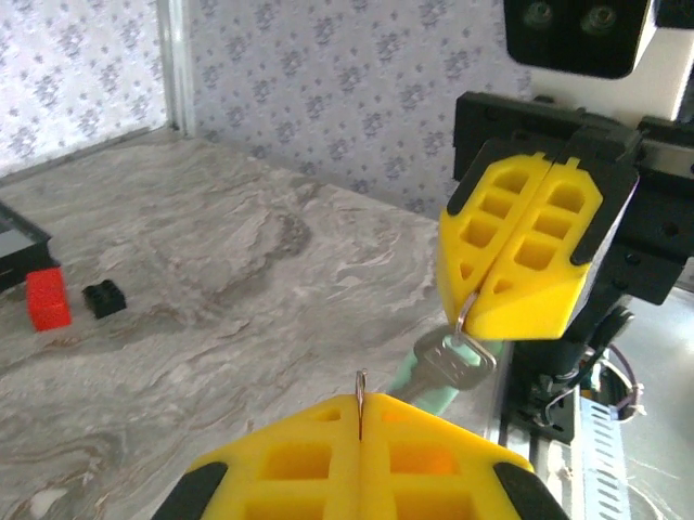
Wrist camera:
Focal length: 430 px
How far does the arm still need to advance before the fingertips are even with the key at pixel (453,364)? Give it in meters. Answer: 0.040m
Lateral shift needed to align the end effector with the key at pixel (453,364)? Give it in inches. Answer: 1.2in right
